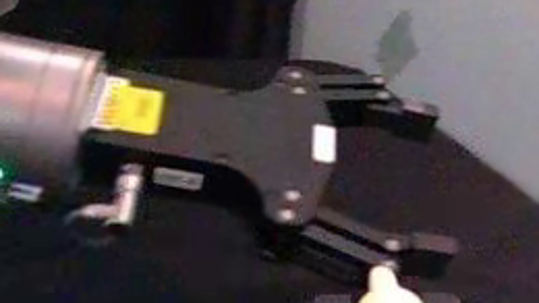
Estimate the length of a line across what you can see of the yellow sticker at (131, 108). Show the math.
Physical size ~ 2.5 cm
Endpoints: (99, 100), (161, 116)
Size in pixels = sqrt((161 - 99)**2 + (116 - 100)**2) = 64 px
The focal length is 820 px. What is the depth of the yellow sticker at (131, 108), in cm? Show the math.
Distance from the camera = focal length * physical size / size in pixels = 820 * 2.5 / 64 = 32.0 cm
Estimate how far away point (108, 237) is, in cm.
30.5
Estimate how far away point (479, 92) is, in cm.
70.3
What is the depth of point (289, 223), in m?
0.30
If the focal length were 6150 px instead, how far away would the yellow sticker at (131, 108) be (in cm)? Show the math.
Distance from the camera = focal length * physical size / size in pixels = 6150 * 2.5 / 64 = 240.2 cm
